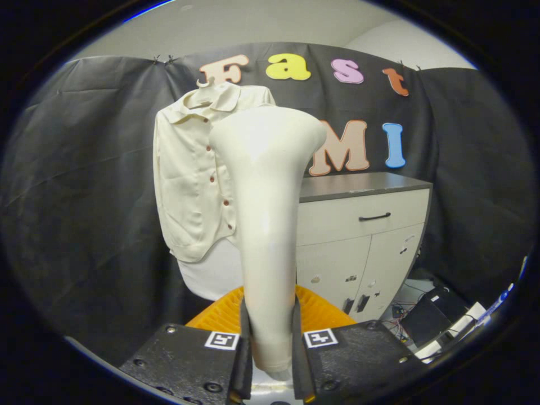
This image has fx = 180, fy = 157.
(1) For this image, determine the depth of the cabinet. In cm, please. A rough figure will do. If something is missing from the image, reply "None".
Solution: 50 cm.
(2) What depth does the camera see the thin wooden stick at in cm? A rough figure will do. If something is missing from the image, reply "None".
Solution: None
